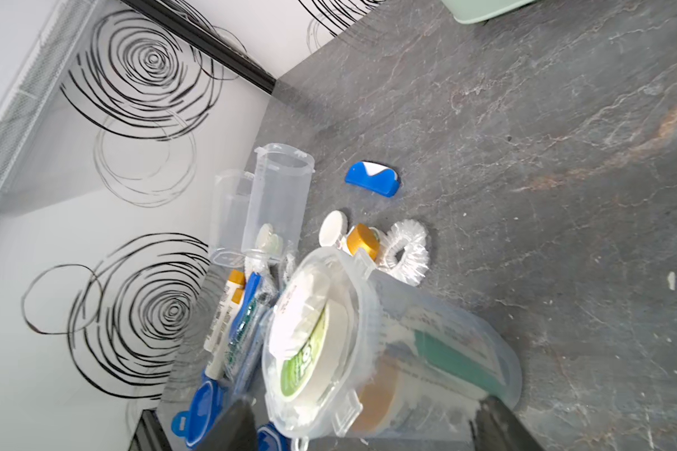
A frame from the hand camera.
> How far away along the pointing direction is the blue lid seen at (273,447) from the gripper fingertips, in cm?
Approximately 17.6 centimeters.
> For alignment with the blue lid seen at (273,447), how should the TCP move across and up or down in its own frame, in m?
Move 0.096 meters to the left and 0.293 meters down.
